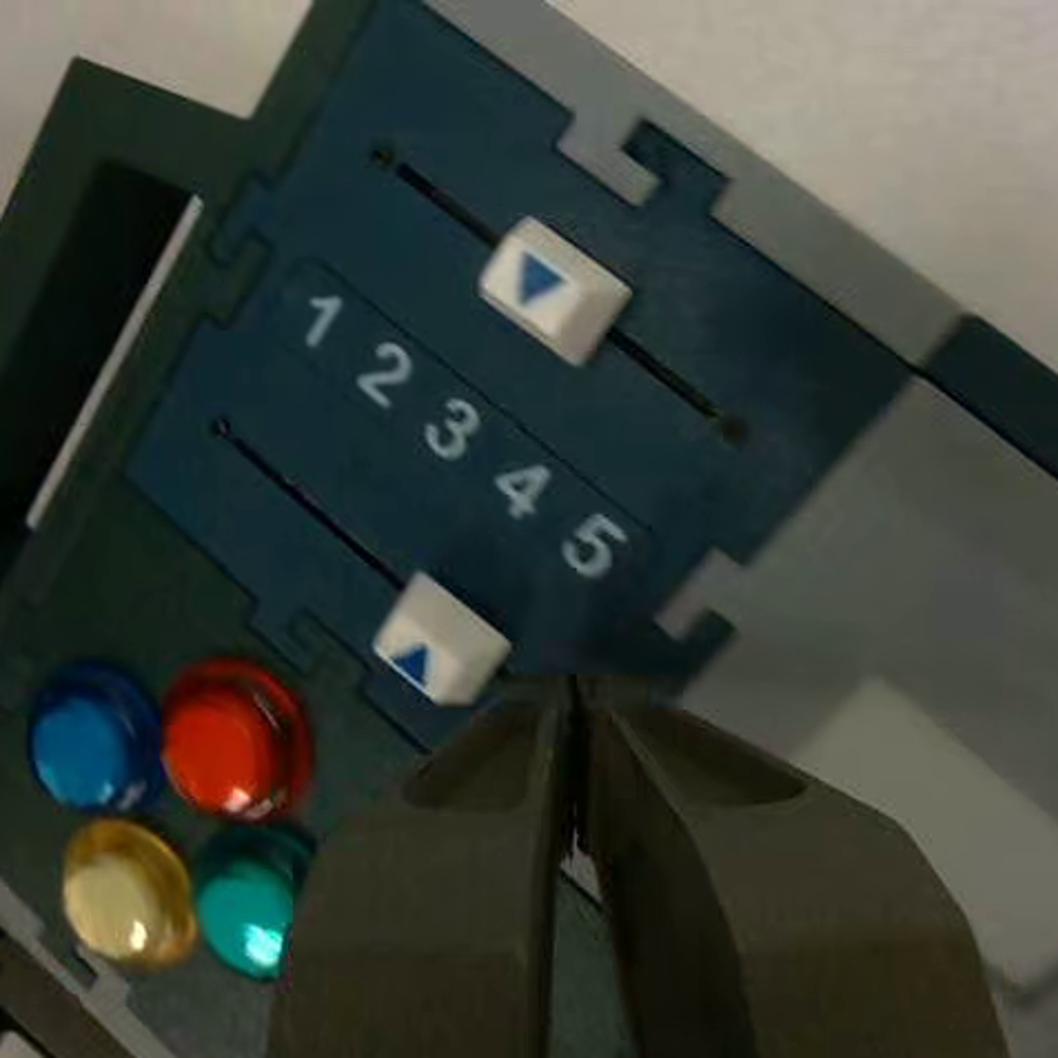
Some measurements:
i need the depth for the bottom slider
[cm]
approx. 14.8 cm
Any idea how wide the bottom slider is? [cm]
approx. 2.0 cm
